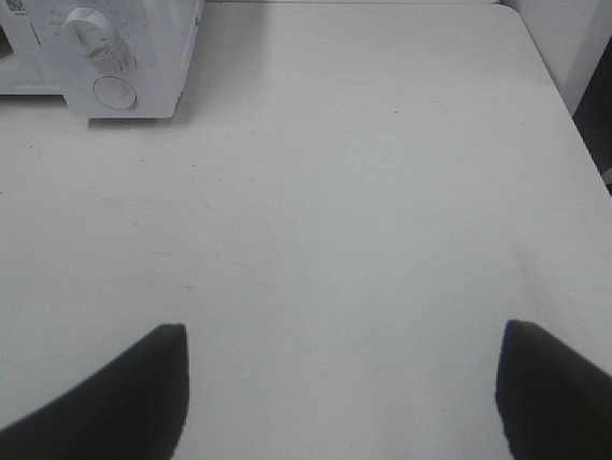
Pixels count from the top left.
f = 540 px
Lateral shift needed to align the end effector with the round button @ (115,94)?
8 in left

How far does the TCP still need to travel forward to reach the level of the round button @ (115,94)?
16 in

